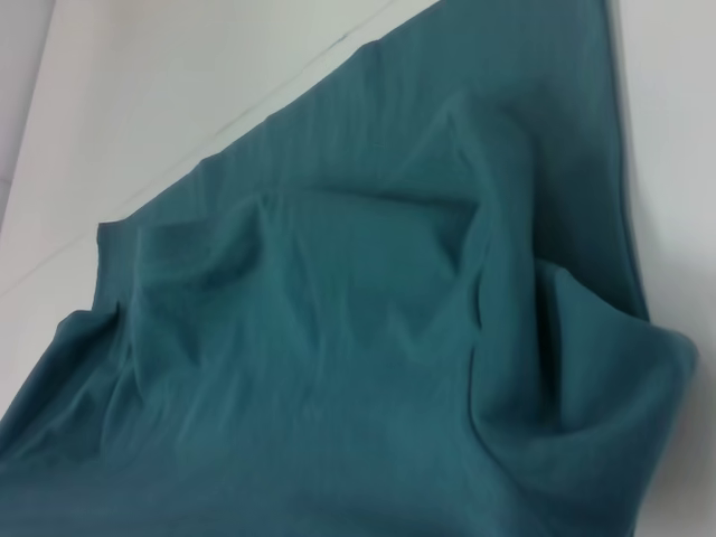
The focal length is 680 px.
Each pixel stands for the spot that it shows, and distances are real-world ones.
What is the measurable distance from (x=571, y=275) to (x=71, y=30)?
3.370 feet

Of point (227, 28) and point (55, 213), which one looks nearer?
point (227, 28)

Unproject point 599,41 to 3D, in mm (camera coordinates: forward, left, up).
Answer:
(327, -112, 110)

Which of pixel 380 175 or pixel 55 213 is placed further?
pixel 55 213

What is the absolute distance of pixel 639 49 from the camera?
0.309 meters

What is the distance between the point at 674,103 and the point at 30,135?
39.62 inches

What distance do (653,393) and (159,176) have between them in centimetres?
51.8

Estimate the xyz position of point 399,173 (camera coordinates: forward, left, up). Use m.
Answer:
(0.393, -0.020, 0.057)

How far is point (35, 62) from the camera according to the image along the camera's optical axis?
115.3 centimetres

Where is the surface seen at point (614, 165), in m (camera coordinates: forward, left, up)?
(0.300, -0.110, 0.047)

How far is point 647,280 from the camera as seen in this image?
0.273 metres

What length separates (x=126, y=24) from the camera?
2.863 ft

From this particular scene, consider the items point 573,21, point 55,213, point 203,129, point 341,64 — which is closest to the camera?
point 573,21

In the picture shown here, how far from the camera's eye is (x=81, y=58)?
3.203 ft

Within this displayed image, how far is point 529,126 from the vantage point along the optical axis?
13.36 inches

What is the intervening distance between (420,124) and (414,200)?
0.053 metres

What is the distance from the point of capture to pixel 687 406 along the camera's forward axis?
25.0cm

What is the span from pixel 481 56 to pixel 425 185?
0.079 meters

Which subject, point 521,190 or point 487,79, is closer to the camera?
point 521,190

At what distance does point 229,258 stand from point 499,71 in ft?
0.711

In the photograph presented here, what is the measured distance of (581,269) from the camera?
29.6 cm

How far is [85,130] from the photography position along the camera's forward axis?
86.3cm

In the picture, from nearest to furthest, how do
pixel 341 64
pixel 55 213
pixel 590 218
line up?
pixel 590 218 → pixel 341 64 → pixel 55 213
